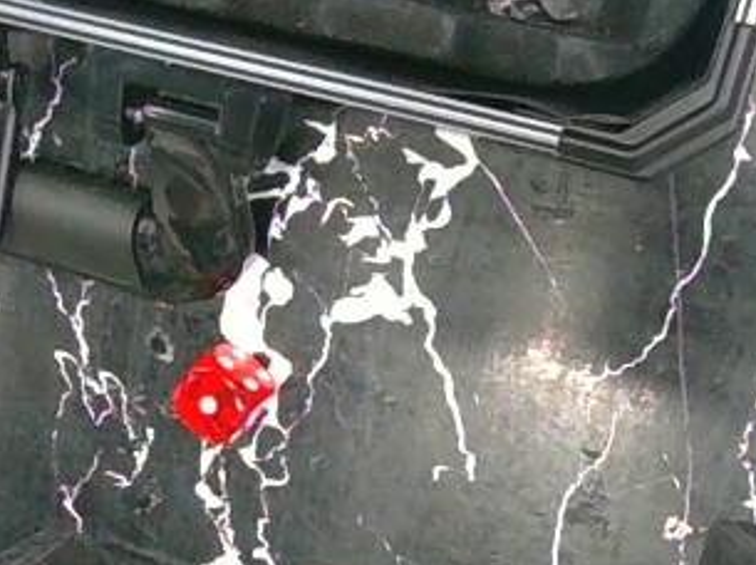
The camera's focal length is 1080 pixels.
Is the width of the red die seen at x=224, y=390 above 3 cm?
no

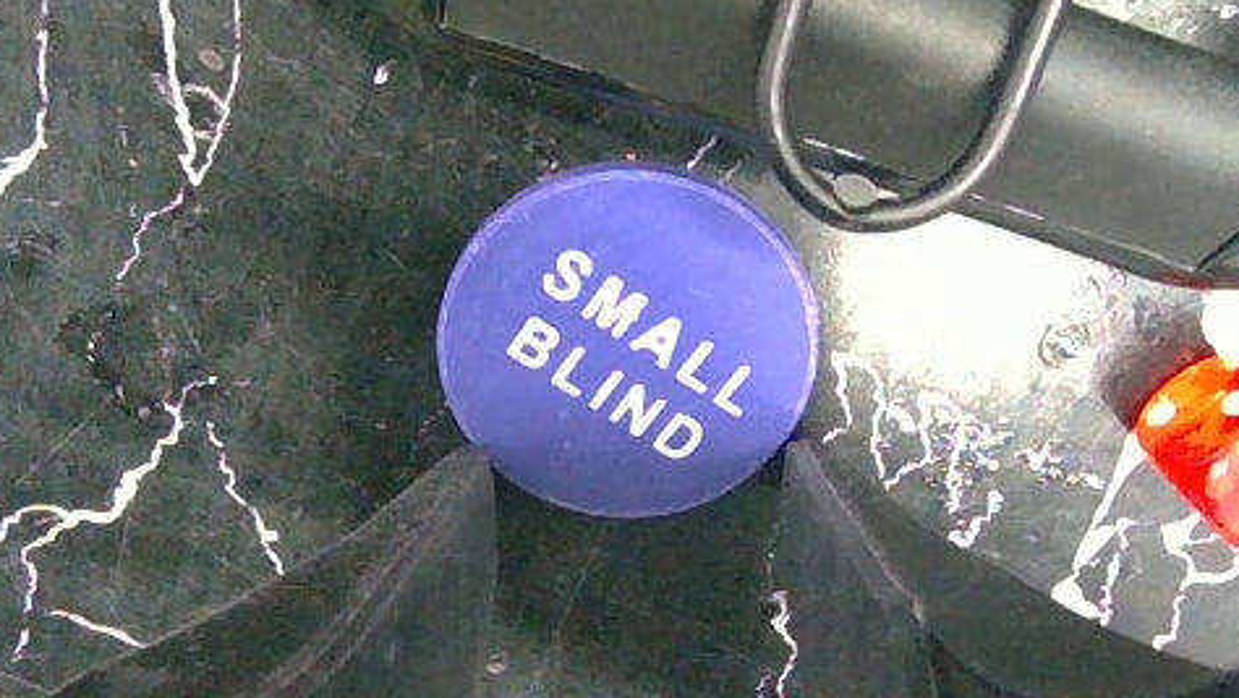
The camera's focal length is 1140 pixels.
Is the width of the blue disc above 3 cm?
yes

